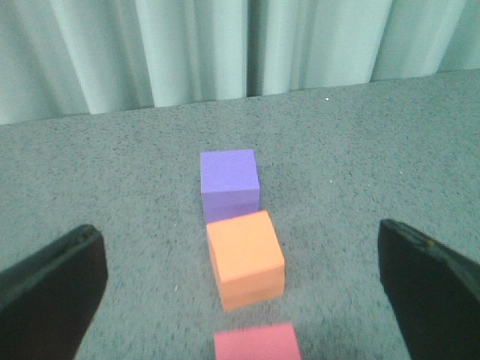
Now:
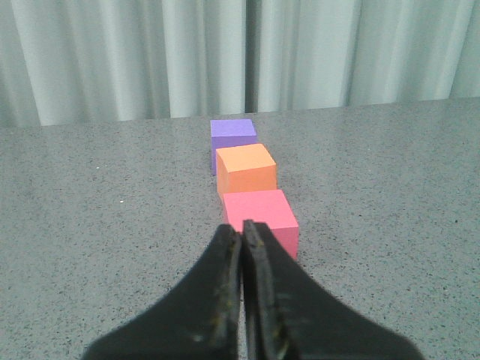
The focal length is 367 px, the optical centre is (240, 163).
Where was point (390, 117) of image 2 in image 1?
[429, 105]
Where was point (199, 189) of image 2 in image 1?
[187, 254]
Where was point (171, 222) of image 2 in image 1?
[152, 322]
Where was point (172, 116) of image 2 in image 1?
[157, 105]
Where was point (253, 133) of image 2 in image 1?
[256, 183]
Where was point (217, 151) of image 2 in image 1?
[208, 229]
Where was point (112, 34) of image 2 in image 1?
[62, 11]
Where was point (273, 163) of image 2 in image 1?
[281, 262]
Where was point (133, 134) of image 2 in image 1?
[106, 143]
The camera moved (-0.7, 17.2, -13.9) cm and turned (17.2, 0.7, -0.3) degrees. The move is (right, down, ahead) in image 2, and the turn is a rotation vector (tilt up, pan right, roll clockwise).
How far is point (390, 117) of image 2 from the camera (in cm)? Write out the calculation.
Same point in image 1: (429, 105)
Lens distortion: small
Without the rotation = (429, 105) rotated by (-17.2, -0.7, 0.3) degrees = (423, 217)
Parallax in y = 217 - 117 = 100 px
Pixels from centre = 217 - 163 = 54 px
Depth = (focal length * move down - pixels from centre * move ahead) / parallax = (367 * 17.2 - 54 * (-13.9)) / 100 = (6312.4 - (-750.6)) / 100 = 7063 / 100 = 70.6 cm
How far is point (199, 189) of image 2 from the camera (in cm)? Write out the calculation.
Same point in image 1: (187, 254)
Lens distortion: small
Without the rotation = (187, 254) rotated by (-17.2, -0.7, 0.3) degrees = (174, 385)
Parallax in y = 385 - 189 = 196 px
Pixels from centre = 385 - 163 = 222 px
Depth = (focal length * move down - pixels from centre * move ahead) / parallax = (367 * 17.2 - 222 * (-13.9)) / 196 = (6312.4 - (-3085.8)) / 196 = 9398.2 / 196 = 48.0 cm
